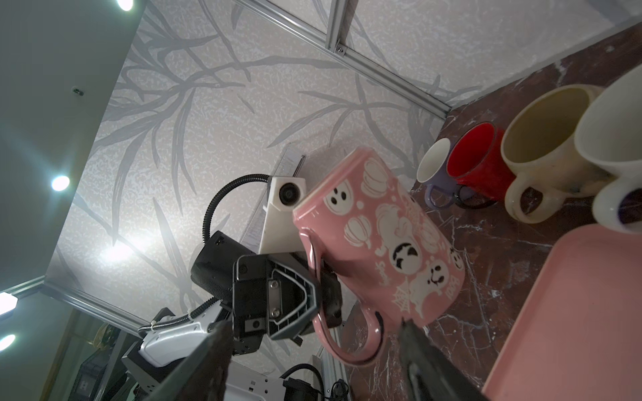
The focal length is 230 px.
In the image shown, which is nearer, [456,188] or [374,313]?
[374,313]

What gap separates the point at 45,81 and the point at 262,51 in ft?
6.117

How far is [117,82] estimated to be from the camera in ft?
2.256

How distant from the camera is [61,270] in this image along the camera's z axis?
74.1cm

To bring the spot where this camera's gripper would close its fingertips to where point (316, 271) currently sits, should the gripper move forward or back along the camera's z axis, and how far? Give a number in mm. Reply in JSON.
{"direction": "forward", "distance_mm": 64}

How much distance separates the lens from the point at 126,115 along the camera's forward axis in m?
0.697

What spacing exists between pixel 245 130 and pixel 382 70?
17.85 inches

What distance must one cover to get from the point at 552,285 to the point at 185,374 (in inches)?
13.66

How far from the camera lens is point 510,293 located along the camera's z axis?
0.931ft

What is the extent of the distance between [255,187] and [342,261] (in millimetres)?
614

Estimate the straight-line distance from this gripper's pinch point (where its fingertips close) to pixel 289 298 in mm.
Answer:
102

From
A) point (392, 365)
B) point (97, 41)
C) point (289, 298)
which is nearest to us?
point (289, 298)

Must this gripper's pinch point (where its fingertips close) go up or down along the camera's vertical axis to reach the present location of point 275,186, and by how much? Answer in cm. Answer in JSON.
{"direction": "up", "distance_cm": 6.4}

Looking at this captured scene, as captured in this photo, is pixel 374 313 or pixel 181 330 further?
pixel 181 330

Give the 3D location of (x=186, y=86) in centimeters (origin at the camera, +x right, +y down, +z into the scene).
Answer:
(-38.8, -33.5, 69.6)

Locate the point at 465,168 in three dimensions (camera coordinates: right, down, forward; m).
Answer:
(0.258, -0.053, 0.379)

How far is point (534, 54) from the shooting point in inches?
16.54

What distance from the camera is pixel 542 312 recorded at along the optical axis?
0.791 feet

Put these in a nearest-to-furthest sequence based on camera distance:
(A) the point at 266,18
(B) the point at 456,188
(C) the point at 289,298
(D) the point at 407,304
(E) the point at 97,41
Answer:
(D) the point at 407,304, (C) the point at 289,298, (B) the point at 456,188, (A) the point at 266,18, (E) the point at 97,41

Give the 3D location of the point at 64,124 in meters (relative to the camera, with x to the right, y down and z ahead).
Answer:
(-1.783, -0.524, 1.622)

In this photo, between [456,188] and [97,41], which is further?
[97,41]

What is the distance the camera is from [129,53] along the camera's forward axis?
683mm

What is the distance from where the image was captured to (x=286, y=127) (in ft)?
2.360

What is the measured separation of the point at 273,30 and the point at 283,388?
884 millimetres

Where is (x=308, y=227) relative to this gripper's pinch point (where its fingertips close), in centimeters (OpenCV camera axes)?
(-0.2, -3.3, 6.7)

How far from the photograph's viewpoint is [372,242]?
15.1 cm

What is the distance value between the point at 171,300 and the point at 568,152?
0.969m
